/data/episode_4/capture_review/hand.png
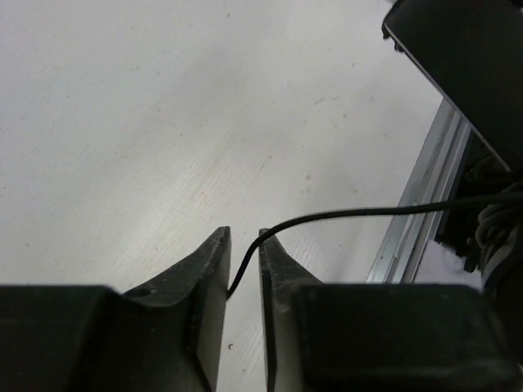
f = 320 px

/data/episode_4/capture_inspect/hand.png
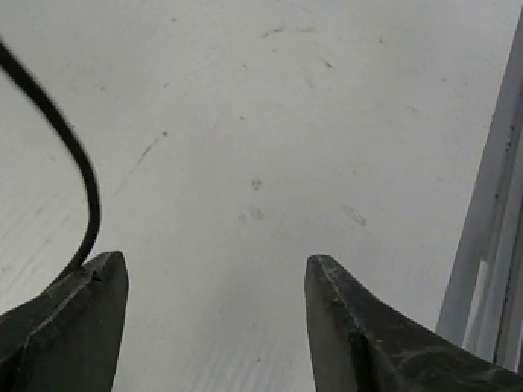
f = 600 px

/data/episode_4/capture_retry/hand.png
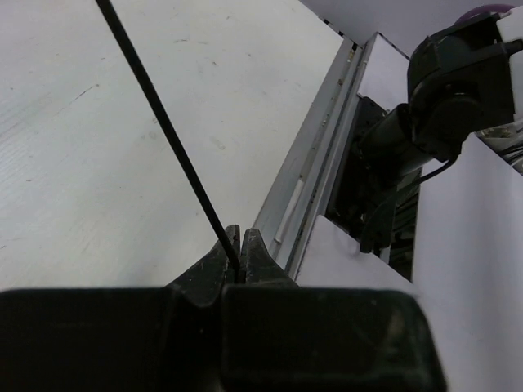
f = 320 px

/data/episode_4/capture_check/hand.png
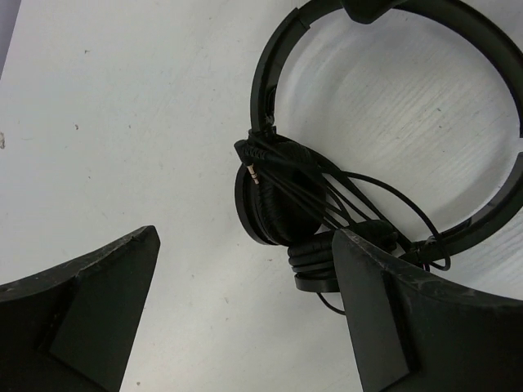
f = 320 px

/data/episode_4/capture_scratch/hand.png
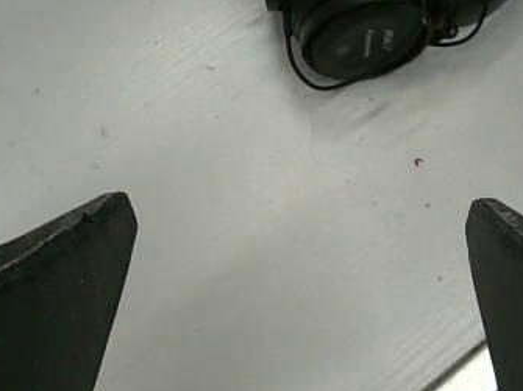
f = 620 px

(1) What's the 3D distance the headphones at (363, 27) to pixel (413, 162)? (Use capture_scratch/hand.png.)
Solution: 8.2 cm.
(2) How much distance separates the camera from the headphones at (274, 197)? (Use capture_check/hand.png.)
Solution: 20.3 cm.
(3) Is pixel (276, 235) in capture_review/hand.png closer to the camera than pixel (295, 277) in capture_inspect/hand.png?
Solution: No.
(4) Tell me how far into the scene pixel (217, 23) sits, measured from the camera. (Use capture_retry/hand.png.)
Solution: 33.9 cm.
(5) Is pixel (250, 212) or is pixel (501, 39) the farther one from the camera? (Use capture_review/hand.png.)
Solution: Pixel (250, 212).
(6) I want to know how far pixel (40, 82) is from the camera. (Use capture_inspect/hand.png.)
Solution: 25.9 cm.
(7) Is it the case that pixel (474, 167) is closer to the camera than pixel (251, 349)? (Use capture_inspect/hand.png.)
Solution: No.
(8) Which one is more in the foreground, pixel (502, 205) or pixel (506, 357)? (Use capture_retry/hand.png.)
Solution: Pixel (506, 357).
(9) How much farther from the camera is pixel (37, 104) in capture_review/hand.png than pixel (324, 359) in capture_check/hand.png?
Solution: 6.4 cm.
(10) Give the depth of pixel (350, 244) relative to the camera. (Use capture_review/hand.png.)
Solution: 34.3 cm.
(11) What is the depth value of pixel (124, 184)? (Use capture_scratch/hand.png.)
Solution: 32.9 cm.
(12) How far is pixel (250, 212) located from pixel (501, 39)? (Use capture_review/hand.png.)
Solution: 26.3 cm.
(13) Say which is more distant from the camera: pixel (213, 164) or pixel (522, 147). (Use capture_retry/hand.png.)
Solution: Pixel (522, 147).
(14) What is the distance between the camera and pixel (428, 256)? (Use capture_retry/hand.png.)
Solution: 34.0 cm.
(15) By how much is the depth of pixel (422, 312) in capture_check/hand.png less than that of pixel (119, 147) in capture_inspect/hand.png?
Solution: 18.9 cm.
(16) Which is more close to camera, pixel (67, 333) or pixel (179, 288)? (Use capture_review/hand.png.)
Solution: Pixel (67, 333).
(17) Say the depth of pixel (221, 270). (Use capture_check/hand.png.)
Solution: 30.6 cm.
